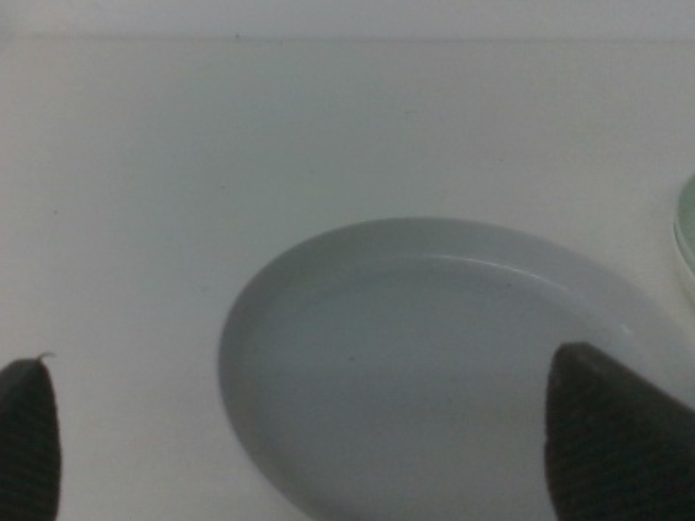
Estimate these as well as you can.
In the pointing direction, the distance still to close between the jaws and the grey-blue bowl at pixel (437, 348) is 18.5 centimetres.
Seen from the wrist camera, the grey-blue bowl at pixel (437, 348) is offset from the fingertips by 6.2 centimetres to the right.
